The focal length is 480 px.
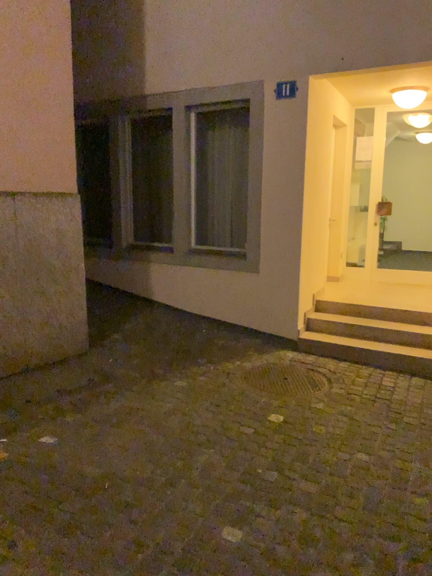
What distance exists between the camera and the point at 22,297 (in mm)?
3771

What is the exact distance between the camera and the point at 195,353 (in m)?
4.38

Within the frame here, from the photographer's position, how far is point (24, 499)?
2150 mm

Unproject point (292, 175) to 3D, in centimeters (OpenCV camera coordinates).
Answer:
(74, -102, 459)

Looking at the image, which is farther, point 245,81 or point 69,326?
point 245,81

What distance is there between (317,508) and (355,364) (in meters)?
2.17

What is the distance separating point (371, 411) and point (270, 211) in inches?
88.1

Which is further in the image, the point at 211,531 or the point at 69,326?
the point at 69,326

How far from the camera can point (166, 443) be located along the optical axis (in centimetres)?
274

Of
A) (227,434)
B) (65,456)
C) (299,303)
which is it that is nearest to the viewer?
(65,456)

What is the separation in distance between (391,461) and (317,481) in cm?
53

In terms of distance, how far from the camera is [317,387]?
12.3 feet

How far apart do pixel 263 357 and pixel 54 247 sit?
2061 mm

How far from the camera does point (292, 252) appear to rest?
15.5 ft

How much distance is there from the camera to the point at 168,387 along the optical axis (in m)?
3.59

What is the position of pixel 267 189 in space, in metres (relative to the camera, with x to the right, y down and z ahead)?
(0.52, -0.92, 4.76)

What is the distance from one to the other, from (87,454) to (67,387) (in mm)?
1028

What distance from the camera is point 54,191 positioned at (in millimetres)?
3930

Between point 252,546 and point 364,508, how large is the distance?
622mm

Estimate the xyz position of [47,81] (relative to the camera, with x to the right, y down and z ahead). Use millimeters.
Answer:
(-1328, -1588, 3787)

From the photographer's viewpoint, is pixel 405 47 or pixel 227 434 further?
pixel 405 47

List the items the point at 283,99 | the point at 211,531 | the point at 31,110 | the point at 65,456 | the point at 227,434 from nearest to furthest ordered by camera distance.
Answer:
the point at 211,531 < the point at 65,456 < the point at 227,434 < the point at 31,110 < the point at 283,99

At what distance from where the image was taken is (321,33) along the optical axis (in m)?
4.28
